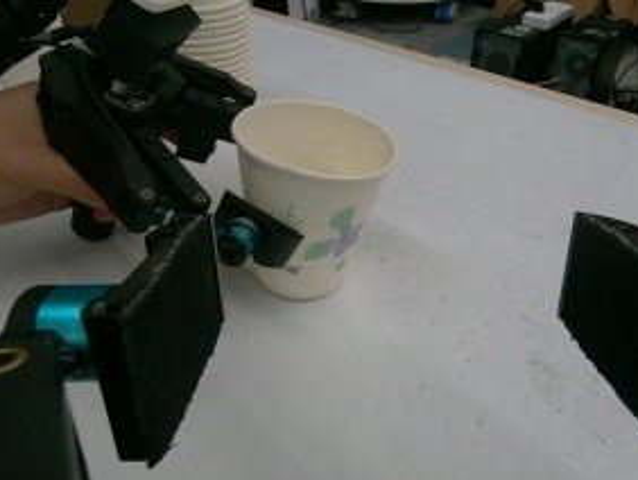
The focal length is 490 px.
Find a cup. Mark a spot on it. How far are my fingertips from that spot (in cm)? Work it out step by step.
Where the fingertips would meet: at (391, 299), depth ≈ 11.2 cm
Cup: at (315, 152), depth ≈ 25.7 cm
Ahead = object depth − fingertip depth = 25.7 − 11.2 = 14.5 cm
Right of the fingertips ≈ -2.8 cm
Down from the fingertips ≈ -6.8 cm
Straight-line distance = √(ahead² + right² + down²) = √(14.5² + (-2.8)² + (-6.8)²) = 16.3 cm
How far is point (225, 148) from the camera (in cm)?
38.2
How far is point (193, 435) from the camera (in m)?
0.203
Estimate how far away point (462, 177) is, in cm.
35.2
